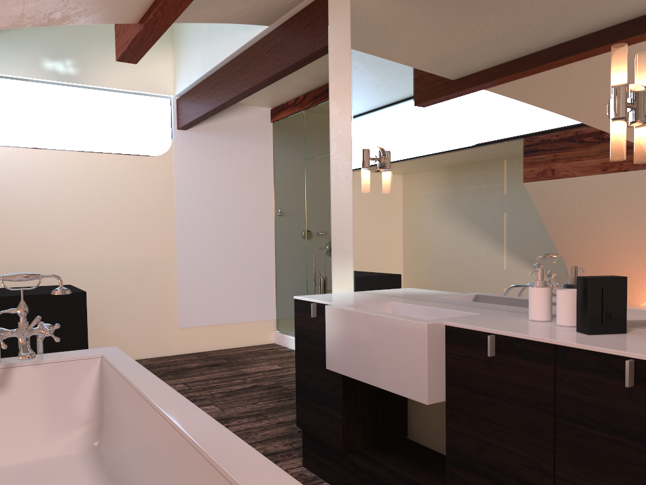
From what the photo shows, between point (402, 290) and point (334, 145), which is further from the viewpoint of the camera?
point (334, 145)

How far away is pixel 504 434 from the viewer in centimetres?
167

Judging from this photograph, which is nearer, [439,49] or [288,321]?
[439,49]

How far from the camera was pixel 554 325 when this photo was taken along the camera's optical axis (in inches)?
68.2

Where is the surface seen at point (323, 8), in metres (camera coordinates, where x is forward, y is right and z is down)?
(3.16, 0.00, -1.45)

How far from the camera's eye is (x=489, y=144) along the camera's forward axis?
2121 millimetres

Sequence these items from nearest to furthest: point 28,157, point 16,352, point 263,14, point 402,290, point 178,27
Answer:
point 402,290 → point 263,14 → point 16,352 → point 28,157 → point 178,27

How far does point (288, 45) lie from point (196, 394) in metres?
2.50

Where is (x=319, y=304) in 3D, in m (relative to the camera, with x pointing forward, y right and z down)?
(2.52, -0.02, 0.18)

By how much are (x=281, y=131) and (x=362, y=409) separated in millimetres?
3940

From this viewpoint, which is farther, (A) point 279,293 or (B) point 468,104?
(A) point 279,293

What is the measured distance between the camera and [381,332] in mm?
2007

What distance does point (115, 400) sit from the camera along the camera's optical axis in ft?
6.96

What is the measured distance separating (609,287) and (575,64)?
2.49 ft

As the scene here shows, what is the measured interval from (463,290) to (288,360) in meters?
3.17

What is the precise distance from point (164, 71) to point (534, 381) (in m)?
4.88

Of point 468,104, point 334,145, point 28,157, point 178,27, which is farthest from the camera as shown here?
point 178,27

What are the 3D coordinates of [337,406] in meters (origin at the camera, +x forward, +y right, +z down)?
(2.44, 0.06, 0.62)

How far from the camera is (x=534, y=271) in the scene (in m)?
1.97

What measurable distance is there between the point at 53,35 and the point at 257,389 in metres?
3.54

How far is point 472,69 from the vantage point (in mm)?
2193

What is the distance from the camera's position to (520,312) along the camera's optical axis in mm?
2024

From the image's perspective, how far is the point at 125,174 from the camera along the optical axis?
5.18 metres
